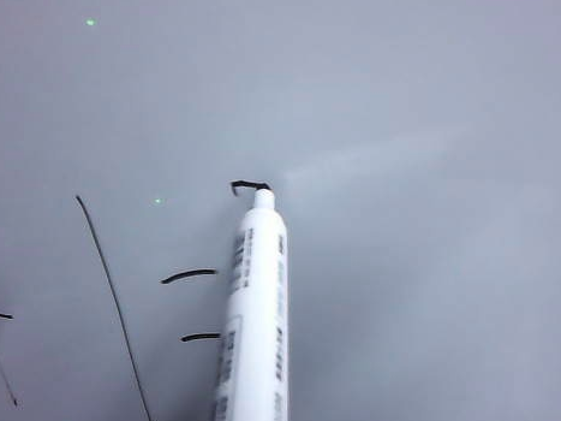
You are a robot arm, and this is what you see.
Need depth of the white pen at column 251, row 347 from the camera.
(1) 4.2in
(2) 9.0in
1
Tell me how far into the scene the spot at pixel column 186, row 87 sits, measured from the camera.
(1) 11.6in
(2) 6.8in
2
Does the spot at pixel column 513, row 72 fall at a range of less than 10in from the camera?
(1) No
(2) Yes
2
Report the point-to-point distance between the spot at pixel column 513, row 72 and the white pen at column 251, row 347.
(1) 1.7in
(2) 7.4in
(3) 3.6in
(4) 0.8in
3
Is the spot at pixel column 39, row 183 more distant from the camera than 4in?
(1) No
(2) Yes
2
